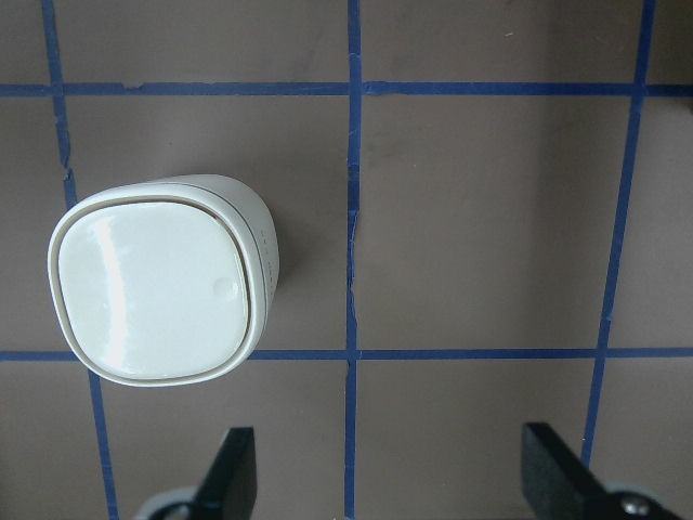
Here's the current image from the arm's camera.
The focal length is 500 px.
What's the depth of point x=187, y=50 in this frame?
40.4 centimetres

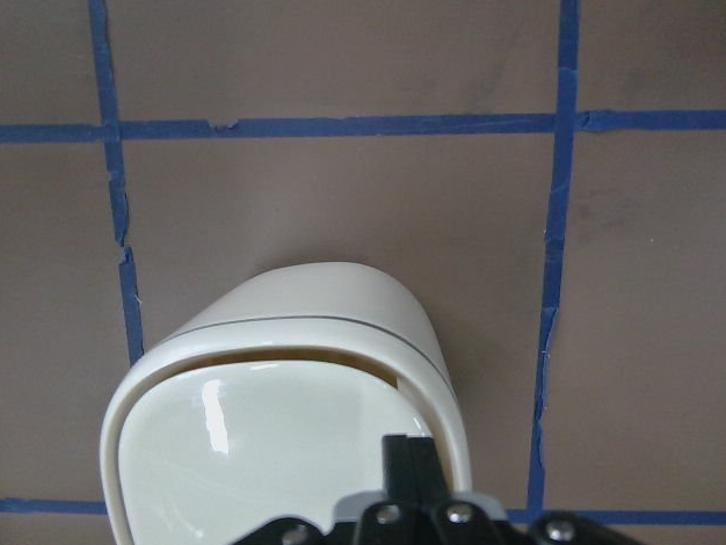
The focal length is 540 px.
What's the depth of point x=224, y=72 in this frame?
28.3 centimetres

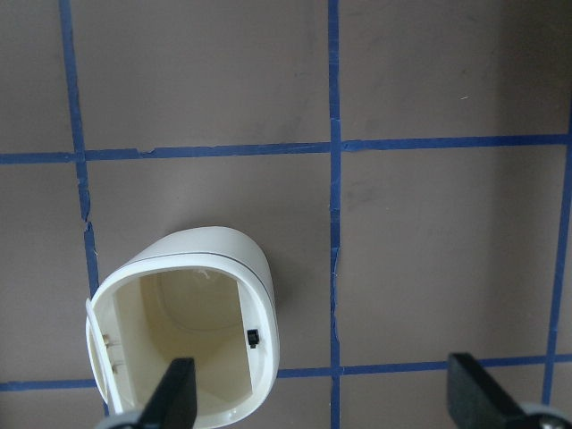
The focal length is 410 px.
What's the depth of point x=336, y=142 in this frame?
40.1 centimetres

